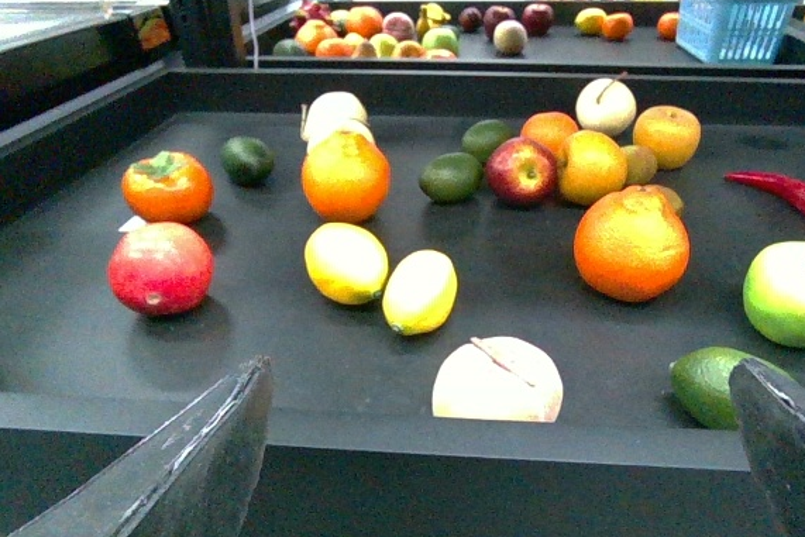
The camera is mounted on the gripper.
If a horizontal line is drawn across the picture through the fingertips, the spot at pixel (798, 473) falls below it.
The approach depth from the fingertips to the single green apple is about 27 centimeters.
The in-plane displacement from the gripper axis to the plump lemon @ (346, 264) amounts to 10 centimeters to the left and 18 centimeters down.
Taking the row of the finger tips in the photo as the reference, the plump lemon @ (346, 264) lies above it.
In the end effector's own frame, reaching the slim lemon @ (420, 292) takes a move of 3 centimeters to the left, 19 centimeters down and 30 centimeters forward.
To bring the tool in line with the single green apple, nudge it right.
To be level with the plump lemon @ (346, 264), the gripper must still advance 34 centimeters.
